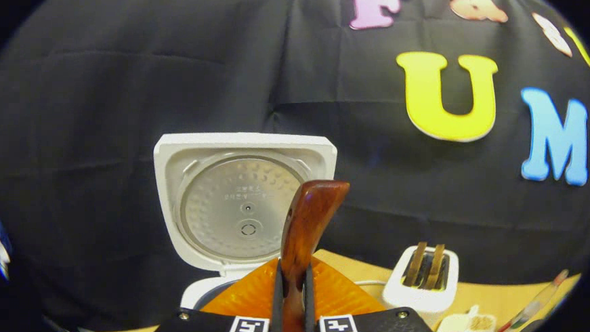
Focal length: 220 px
> How far off is the spot at (x=365, y=163) from whoever took this picture?
73.4 centimetres
> How far off is the spot at (x=133, y=59) from whoever took this picture?
52.2 centimetres
> How far off is the spot at (x=264, y=34) from whoever took this picture?
92.4 centimetres
> How far off is the spot at (x=112, y=132) from whoever took this picture?
53.8 centimetres
> How far off is the spot at (x=253, y=288) from whoever took this picture?
9.8 centimetres
